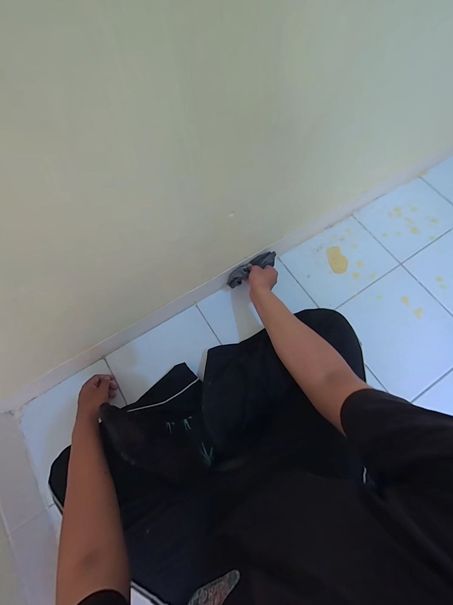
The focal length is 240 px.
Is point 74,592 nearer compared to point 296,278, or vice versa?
point 74,592

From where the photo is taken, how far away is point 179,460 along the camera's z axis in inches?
18.81

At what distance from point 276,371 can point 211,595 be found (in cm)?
32.1

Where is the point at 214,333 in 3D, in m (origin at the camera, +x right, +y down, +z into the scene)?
(-0.034, 0.089, 0.695)

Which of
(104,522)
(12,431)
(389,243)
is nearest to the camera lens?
(104,522)

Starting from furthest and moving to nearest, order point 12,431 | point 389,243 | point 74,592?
point 389,243 → point 12,431 → point 74,592

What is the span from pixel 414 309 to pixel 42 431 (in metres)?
1.07

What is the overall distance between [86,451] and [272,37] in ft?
4.15

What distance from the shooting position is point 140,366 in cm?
67.4

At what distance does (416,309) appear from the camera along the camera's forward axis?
2.256 ft

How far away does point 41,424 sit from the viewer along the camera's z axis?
2.082 ft

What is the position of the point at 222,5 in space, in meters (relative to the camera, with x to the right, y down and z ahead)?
(-0.013, -0.885, 0.714)

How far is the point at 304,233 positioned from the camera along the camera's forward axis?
2.602ft

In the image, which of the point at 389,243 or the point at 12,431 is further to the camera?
the point at 389,243

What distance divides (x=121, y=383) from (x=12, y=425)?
0.28 meters

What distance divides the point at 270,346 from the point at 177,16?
100.4 cm

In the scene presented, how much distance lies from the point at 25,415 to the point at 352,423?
0.78 meters

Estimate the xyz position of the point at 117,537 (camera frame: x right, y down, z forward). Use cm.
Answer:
(-17.1, 37.0, 37.7)

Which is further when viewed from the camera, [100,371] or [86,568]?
[100,371]

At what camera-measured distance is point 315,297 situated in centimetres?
71.8

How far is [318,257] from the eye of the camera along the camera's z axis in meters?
0.75

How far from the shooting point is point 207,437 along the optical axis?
502mm

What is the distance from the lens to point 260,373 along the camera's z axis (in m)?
0.52
